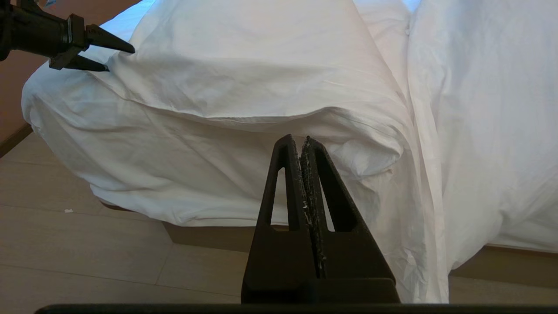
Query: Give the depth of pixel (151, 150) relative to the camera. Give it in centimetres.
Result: Around 52.8 cm.
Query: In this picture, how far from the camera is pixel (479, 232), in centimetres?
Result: Pixel (479, 232) sits about 35.7 cm away.
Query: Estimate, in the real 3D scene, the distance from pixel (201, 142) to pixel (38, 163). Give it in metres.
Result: Best guess: 1.083 m.
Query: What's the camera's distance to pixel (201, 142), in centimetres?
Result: About 48.6 cm.
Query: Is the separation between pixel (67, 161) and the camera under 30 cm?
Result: No
